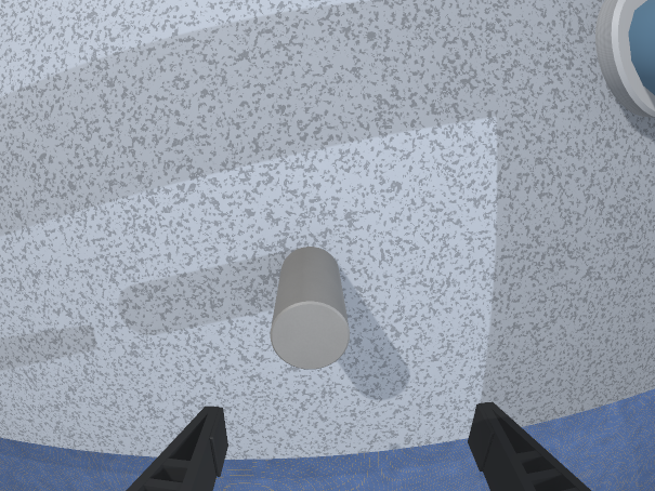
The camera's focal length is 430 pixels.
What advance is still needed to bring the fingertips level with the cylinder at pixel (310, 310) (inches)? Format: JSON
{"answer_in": 2.4}
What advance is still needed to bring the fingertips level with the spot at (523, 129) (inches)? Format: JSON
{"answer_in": 5.3}
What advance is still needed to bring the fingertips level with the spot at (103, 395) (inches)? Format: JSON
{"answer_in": 5.3}
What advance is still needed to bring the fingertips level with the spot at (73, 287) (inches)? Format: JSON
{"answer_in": 5.2}
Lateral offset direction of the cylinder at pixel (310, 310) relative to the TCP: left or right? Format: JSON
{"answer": "left"}
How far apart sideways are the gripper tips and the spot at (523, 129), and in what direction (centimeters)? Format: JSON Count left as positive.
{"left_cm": -10.9}
